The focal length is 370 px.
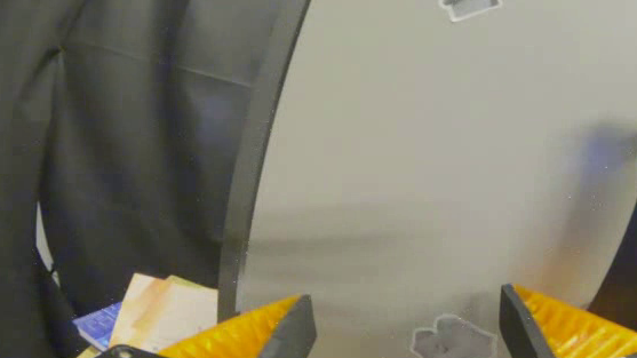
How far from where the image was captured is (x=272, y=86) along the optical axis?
240 millimetres

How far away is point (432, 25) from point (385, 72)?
44 mm

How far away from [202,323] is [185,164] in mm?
416

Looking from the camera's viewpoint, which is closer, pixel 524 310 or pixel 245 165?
pixel 524 310

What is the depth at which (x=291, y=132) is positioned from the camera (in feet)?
0.772

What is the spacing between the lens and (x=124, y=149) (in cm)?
80.5

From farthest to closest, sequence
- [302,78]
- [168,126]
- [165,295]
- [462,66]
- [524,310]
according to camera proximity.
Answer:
[168,126]
[165,295]
[302,78]
[462,66]
[524,310]

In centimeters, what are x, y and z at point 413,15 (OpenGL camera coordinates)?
(5.5, 11.3, -19.6)

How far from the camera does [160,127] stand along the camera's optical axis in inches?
32.14

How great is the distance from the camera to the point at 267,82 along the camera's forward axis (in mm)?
242

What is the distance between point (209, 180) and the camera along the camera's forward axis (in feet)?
2.828

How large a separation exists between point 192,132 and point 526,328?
836mm

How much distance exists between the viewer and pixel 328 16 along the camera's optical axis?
8.64 inches

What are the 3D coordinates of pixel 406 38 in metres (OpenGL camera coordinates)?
(0.051, 0.095, -0.199)

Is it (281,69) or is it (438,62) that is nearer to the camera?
(438,62)

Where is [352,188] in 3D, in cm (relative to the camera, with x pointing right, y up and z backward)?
(2.0, -0.6, -22.0)

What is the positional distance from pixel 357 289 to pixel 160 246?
2.590 feet

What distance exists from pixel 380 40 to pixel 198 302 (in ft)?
2.268

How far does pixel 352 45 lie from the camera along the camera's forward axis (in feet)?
0.701

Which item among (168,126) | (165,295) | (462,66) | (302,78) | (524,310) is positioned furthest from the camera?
(168,126)

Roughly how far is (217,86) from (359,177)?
2.319 feet

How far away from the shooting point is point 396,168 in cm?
20.8

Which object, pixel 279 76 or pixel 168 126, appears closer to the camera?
pixel 279 76
